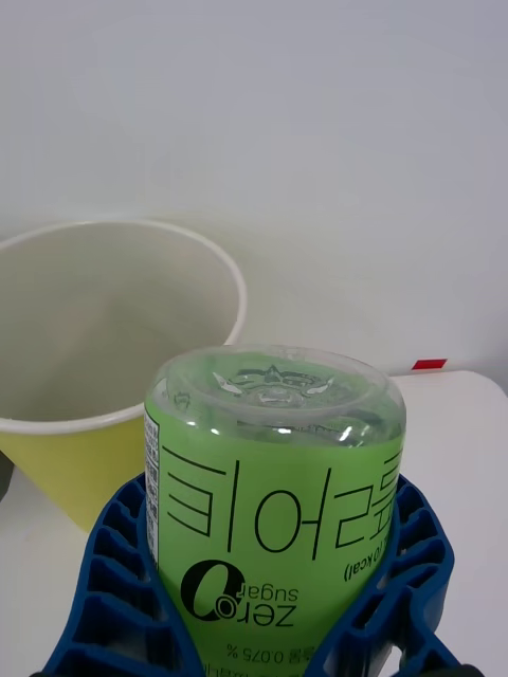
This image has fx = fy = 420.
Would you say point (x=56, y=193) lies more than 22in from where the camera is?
No
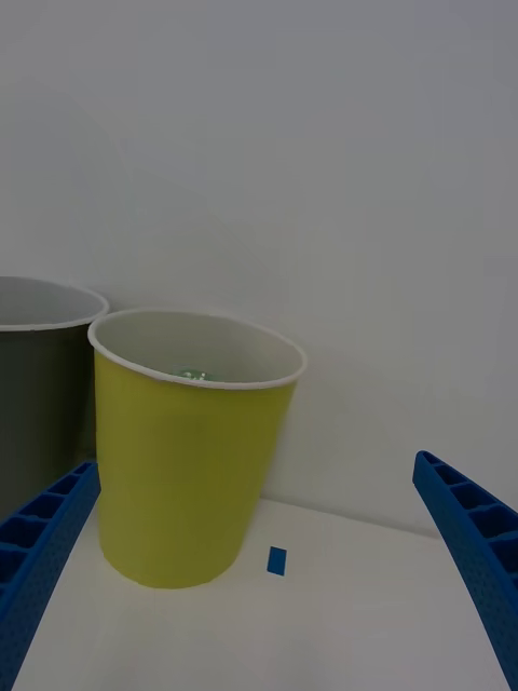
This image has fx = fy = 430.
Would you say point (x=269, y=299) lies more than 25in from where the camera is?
No
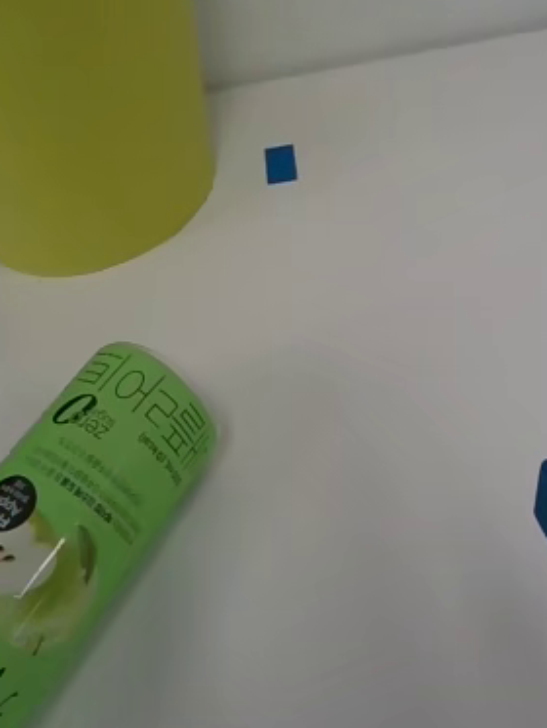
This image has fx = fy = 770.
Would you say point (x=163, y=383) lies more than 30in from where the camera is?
No
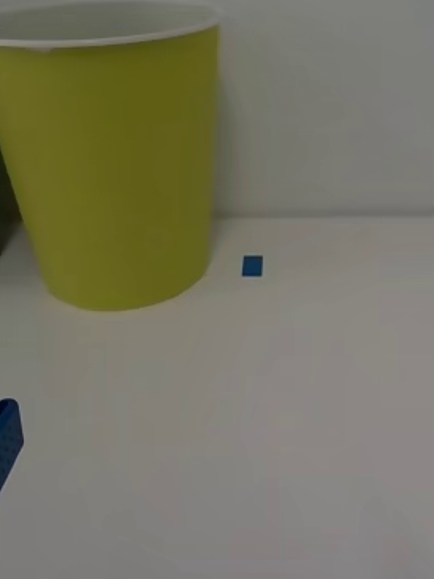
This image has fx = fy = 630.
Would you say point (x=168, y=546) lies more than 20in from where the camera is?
No
